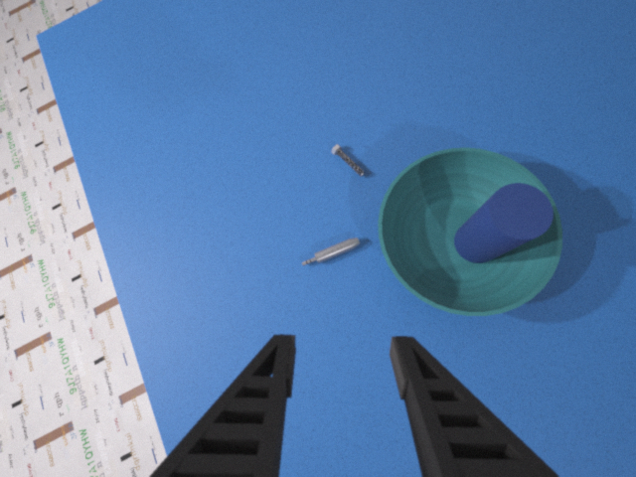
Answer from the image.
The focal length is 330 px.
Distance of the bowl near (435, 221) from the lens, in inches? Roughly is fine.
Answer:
12
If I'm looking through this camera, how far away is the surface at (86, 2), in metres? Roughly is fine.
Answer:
1.37
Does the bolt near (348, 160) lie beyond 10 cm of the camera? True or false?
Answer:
True
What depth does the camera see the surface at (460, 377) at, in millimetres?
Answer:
267
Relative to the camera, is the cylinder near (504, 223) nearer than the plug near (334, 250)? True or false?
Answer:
True
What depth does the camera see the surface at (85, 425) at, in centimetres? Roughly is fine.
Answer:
95
